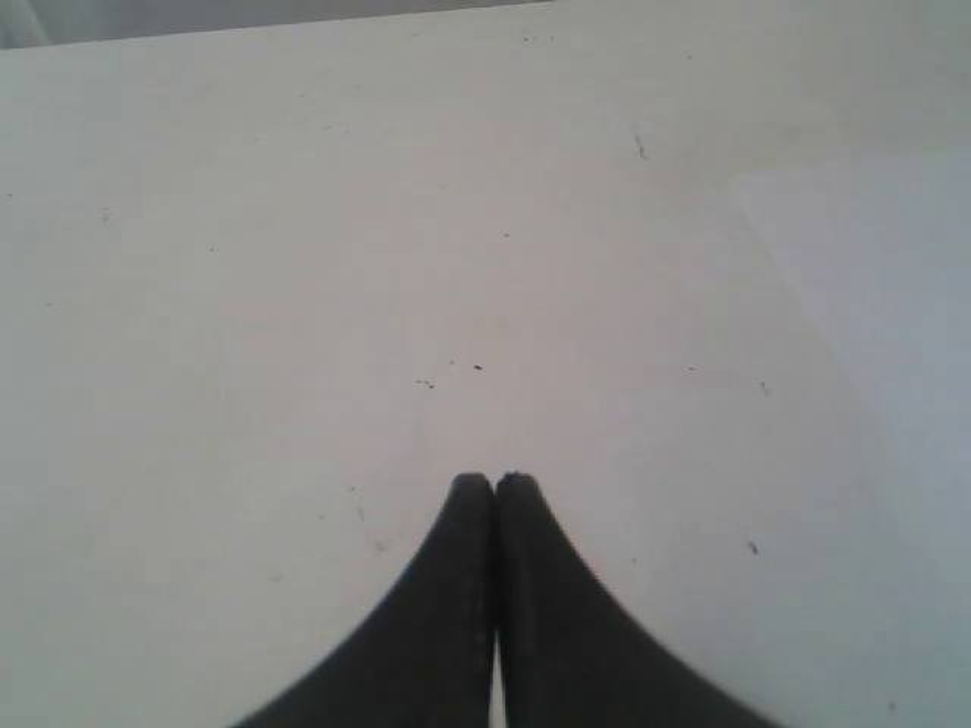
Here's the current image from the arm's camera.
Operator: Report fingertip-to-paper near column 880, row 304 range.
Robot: 27.8 centimetres
